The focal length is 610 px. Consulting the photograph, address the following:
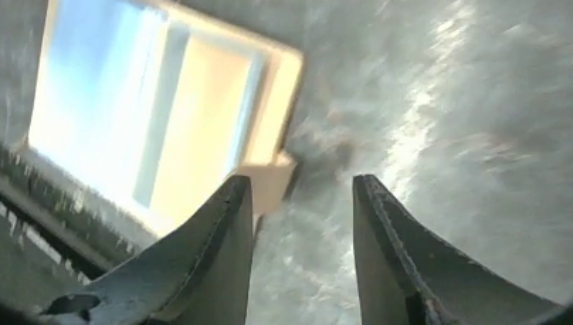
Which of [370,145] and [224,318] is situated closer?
[224,318]

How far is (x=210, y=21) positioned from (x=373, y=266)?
0.18m

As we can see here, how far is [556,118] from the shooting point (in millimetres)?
193

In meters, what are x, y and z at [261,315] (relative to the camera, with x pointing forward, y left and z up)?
(0.270, 0.010, -0.066)

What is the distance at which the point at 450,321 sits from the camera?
6.3cm

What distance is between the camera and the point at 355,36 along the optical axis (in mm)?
230

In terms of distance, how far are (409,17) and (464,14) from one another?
0.02 m

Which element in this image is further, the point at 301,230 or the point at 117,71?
the point at 117,71

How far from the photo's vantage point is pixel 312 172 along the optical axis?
247 mm

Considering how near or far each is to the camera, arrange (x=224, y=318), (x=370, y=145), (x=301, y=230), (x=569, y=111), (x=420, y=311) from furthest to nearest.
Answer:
(x=301, y=230), (x=370, y=145), (x=569, y=111), (x=224, y=318), (x=420, y=311)

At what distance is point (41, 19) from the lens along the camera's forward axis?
334 millimetres

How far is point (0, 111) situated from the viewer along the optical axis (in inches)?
14.28

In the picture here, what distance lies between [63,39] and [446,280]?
28.2cm

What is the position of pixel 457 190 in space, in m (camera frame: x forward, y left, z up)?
(0.215, -0.060, -0.010)

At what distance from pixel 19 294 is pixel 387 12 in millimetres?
276

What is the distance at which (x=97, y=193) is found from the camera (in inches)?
12.68

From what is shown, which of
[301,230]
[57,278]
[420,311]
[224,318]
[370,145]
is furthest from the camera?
[57,278]

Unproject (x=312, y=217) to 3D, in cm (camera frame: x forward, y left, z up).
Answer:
(24.9, -1.1, -2.2)

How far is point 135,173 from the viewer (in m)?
0.29

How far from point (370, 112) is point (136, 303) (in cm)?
16.6

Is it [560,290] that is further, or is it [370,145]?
[370,145]

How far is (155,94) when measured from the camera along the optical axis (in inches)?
11.08
